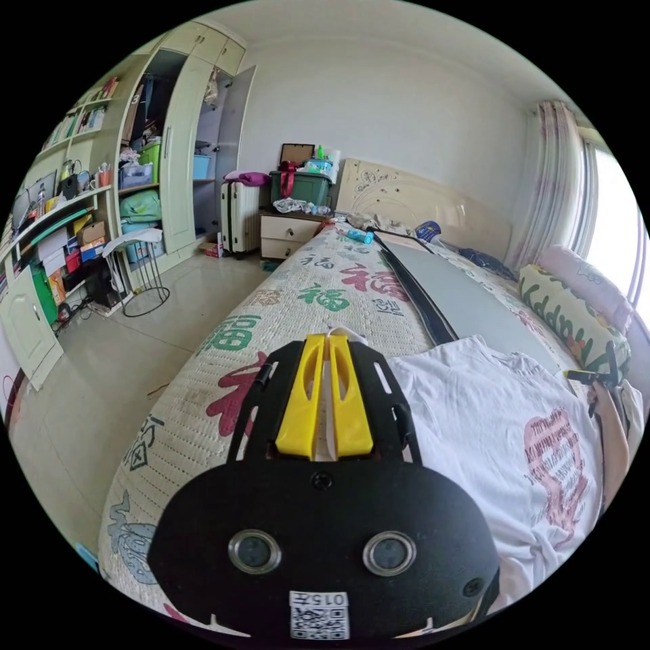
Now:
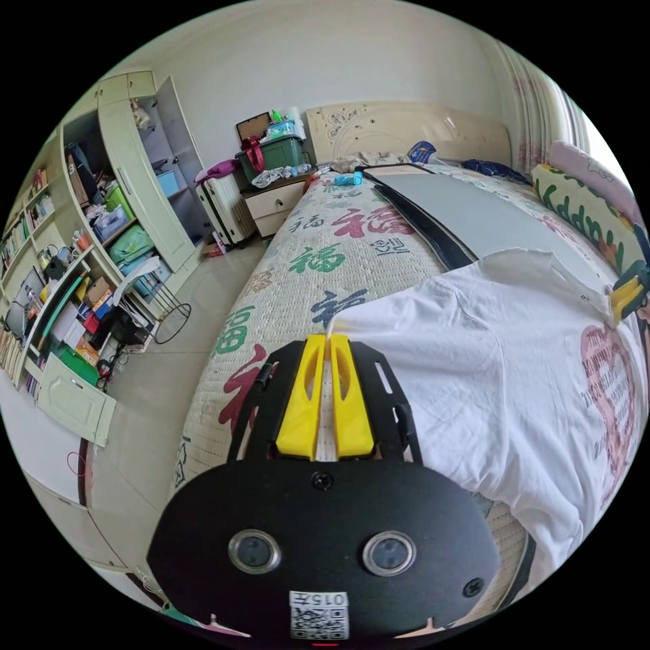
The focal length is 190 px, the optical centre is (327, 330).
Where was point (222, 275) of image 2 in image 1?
[208, 277]
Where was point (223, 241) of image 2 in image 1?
[224, 245]
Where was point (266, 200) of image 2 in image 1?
[280, 224]
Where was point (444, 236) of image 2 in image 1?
[432, 311]
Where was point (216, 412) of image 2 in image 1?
[204, 403]
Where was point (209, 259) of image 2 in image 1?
[203, 256]
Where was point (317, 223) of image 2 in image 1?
[327, 265]
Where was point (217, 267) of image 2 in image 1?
[207, 267]
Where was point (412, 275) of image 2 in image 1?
[403, 335]
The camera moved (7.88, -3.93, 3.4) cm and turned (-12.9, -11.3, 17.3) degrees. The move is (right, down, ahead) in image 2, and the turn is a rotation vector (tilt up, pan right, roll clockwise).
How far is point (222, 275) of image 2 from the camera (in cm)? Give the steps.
In image 1: (208, 277)
Lens distortion: too large to triangulate
Depth ≈ 205.2 cm
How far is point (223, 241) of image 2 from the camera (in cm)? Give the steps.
In image 1: (224, 245)
Lens distortion: too large to triangulate
Depth ≈ 228.4 cm
